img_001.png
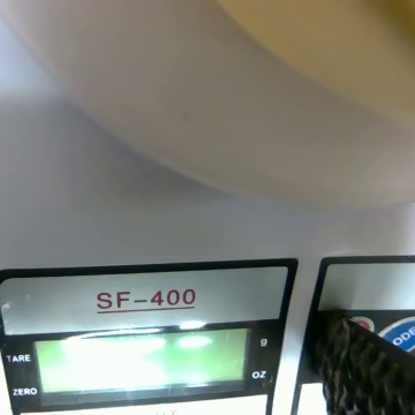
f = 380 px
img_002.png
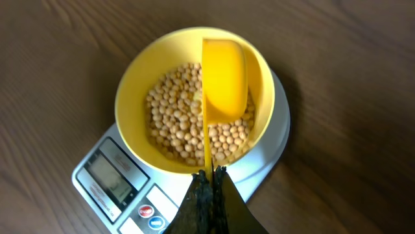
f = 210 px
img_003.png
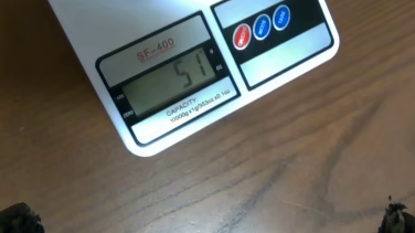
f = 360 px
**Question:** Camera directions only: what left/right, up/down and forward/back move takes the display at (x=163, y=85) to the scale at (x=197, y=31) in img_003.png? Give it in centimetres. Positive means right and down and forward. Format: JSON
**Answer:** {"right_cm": 2, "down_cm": -3, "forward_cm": 0}

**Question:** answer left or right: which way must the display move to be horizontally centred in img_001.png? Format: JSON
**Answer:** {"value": "right"}

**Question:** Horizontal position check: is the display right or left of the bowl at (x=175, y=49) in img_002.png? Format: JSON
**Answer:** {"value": "left"}

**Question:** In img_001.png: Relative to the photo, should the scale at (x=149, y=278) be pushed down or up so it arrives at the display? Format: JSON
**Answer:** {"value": "down"}

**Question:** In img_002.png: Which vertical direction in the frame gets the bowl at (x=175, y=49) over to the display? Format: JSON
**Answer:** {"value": "down"}

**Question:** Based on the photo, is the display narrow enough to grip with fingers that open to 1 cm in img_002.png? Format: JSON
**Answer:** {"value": false}

